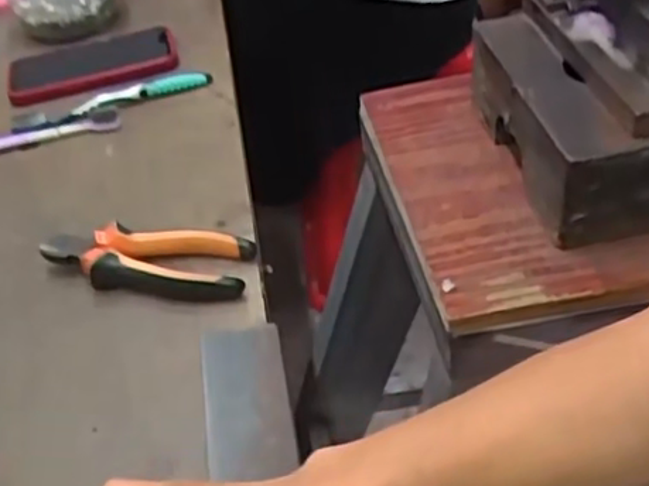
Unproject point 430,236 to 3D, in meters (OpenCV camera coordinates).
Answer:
(0.079, -0.005, 0.613)

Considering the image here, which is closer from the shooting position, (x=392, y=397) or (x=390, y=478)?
(x=390, y=478)

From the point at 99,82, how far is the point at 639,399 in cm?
56.5

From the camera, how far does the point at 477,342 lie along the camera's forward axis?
568 millimetres

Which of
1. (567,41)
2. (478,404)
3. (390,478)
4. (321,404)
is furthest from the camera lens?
(321,404)

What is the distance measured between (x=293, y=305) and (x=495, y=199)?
36.22 inches

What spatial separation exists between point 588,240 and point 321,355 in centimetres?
46.3

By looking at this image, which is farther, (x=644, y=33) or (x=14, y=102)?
(x=14, y=102)

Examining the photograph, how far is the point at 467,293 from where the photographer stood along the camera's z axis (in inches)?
22.36

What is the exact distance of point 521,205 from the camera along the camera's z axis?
625mm

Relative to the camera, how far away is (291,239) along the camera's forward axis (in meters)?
1.45

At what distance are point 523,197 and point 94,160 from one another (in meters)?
0.35

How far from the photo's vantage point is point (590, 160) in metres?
0.54

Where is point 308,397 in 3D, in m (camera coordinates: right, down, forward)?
(-0.021, 0.207, 1.076)

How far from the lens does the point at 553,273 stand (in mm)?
571

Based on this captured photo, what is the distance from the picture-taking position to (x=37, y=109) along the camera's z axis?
2.394 ft

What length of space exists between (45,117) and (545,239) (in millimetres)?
446

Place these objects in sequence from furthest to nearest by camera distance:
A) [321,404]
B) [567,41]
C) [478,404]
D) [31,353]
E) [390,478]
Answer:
[321,404] > [567,41] > [31,353] > [478,404] > [390,478]

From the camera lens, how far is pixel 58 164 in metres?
0.67

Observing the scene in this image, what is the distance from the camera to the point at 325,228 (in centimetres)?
140.2

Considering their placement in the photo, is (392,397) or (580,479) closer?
(580,479)

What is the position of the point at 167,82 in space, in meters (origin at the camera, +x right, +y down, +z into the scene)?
(-0.148, -0.152, 0.748)

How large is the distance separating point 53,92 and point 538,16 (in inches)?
17.51
